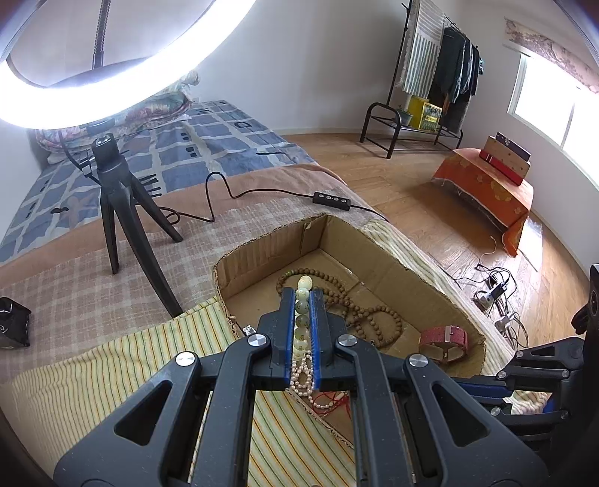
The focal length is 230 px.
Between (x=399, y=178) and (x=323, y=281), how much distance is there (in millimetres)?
1310

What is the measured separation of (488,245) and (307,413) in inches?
52.49

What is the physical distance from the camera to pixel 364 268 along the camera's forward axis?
278mm

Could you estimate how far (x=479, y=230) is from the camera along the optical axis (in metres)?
1.069

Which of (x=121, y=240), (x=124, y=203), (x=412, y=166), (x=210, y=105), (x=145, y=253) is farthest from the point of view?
(x=412, y=166)

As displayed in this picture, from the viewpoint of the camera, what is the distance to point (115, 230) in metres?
0.297

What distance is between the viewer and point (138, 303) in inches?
8.78

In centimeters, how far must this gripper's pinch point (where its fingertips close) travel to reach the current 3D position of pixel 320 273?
15.2

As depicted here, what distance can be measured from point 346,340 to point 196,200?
37.5 cm

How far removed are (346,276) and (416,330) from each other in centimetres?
11.4

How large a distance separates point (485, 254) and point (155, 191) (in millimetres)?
1381

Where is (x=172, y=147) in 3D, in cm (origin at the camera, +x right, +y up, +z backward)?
(-39.0, 27.0, -59.3)

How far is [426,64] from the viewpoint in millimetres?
1275

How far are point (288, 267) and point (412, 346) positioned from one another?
0.182m

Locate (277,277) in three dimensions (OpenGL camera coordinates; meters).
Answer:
(-0.027, -0.050, -0.276)

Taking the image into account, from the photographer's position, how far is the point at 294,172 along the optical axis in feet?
1.631

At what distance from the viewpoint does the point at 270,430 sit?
0.496 feet

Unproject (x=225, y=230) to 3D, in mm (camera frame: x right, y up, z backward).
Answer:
(-112, 9, -336)

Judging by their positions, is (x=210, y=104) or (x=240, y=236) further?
(x=210, y=104)

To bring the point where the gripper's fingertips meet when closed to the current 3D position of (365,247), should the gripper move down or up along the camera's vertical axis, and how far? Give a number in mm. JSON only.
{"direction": "up", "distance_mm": 22}

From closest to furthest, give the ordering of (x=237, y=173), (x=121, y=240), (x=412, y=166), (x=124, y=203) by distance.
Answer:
(x=124, y=203)
(x=121, y=240)
(x=237, y=173)
(x=412, y=166)

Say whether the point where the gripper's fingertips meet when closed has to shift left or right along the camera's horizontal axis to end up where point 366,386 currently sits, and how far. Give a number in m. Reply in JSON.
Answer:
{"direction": "right", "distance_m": 0.019}

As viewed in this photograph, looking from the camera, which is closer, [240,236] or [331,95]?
[240,236]

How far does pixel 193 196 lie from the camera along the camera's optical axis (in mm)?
385

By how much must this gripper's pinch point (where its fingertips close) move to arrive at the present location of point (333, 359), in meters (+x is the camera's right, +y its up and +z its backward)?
(0.012, -0.008, 0.059)

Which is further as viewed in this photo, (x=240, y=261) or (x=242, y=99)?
(x=242, y=99)

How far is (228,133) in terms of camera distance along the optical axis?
710 millimetres
